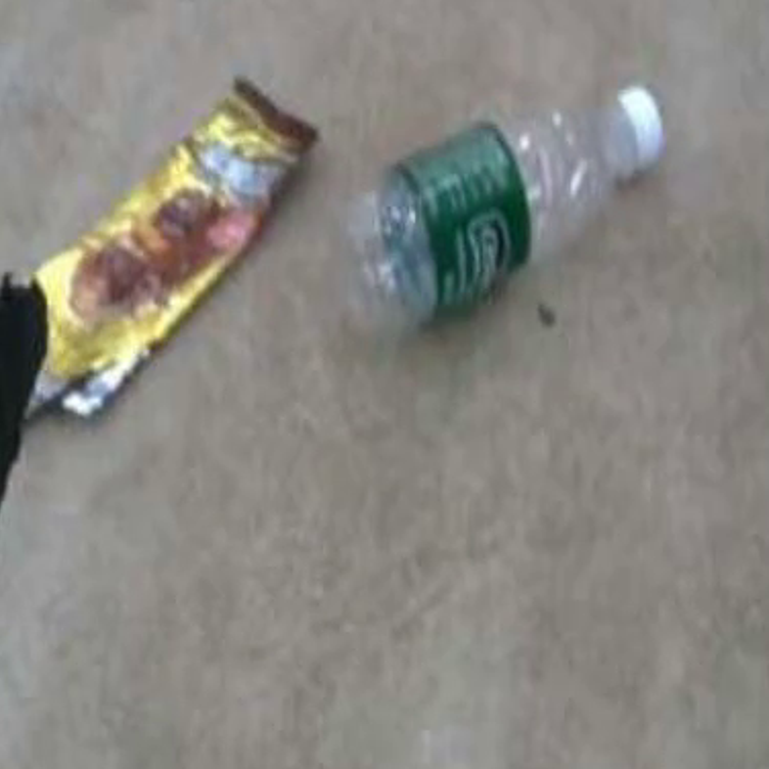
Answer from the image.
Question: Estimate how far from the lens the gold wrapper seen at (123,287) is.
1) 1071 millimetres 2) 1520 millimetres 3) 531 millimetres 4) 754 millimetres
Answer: 3)

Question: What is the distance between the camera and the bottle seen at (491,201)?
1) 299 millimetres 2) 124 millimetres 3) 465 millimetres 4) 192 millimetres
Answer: 3)

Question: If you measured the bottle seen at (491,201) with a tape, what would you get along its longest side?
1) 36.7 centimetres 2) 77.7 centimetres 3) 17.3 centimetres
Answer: 3)

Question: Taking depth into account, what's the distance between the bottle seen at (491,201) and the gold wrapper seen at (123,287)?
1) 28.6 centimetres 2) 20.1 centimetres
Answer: 2)

